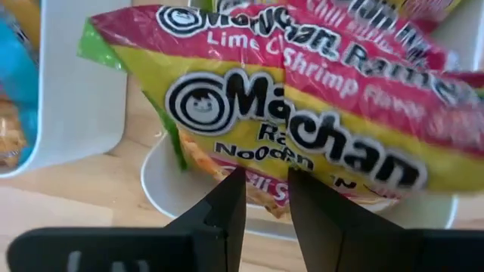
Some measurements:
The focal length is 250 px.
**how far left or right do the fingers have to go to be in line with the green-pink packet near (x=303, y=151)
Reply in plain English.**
9 mm right.

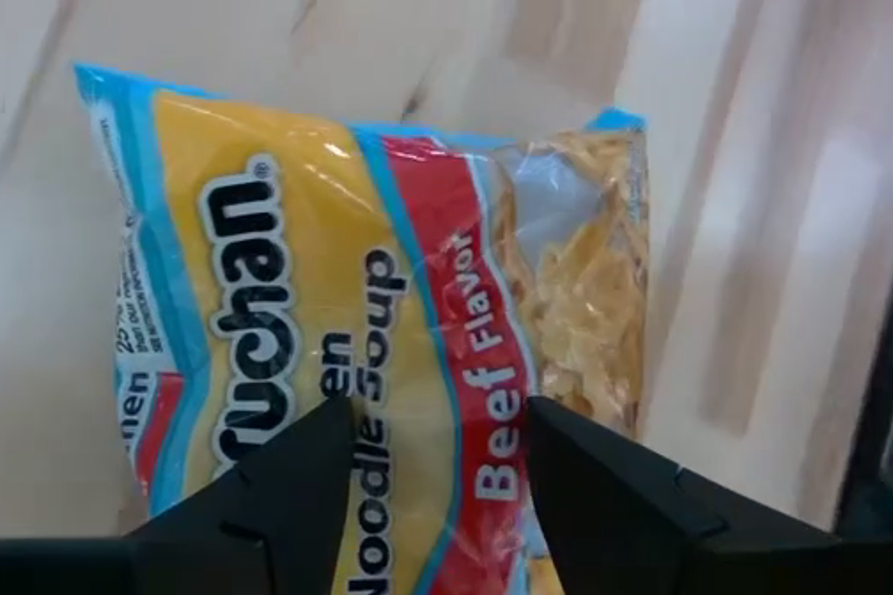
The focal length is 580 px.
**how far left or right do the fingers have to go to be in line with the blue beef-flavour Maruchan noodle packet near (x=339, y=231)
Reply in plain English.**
17 mm left.

